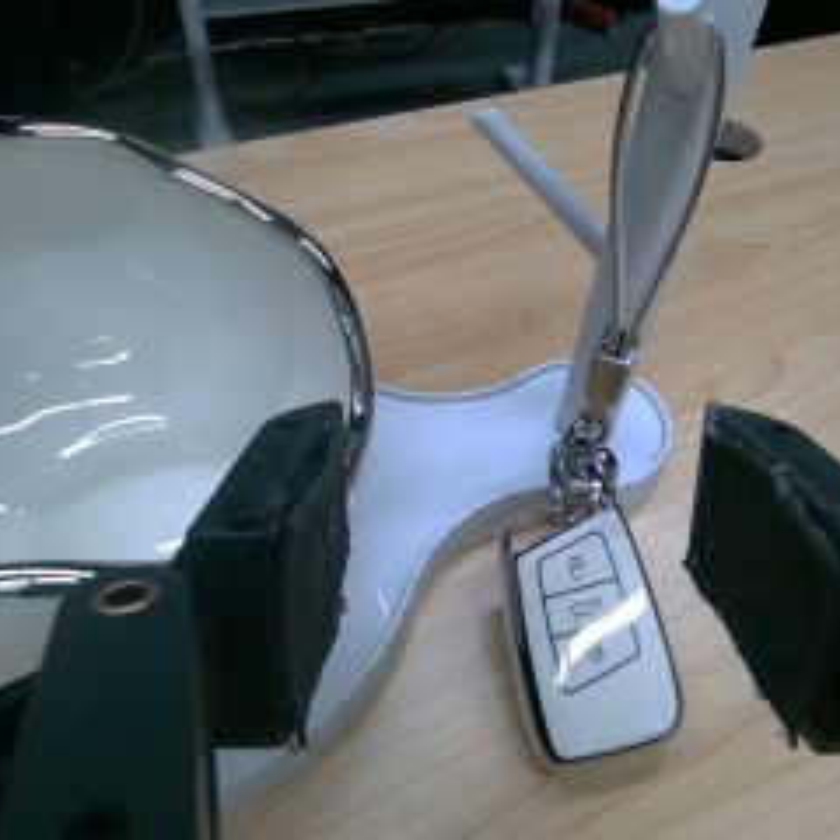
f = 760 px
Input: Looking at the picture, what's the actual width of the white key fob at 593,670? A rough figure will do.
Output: 38 millimeters
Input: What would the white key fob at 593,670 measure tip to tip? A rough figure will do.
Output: 56 millimeters
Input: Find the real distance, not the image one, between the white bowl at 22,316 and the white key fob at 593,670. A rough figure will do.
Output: 176 millimeters
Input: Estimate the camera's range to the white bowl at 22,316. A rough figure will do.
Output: 201 millimeters
